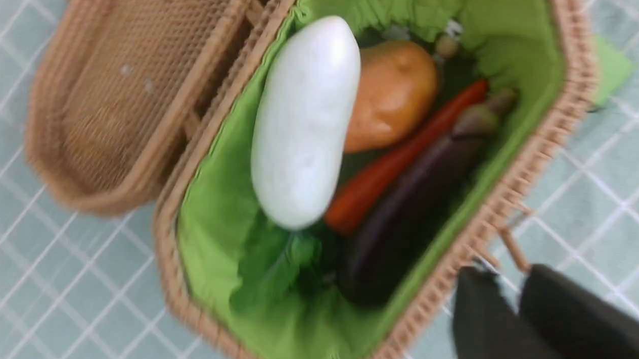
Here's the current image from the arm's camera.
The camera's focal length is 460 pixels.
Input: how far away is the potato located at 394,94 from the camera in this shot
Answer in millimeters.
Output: About 285 millimeters
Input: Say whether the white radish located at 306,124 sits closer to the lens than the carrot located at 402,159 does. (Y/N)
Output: Y
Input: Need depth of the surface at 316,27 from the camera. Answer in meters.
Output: About 0.240 meters
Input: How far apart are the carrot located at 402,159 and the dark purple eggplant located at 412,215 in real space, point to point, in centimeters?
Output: About 4.7 centimeters
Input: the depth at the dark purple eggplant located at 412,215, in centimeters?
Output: About 28.3 centimeters
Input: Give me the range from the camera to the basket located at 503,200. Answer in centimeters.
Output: About 22.8 centimeters
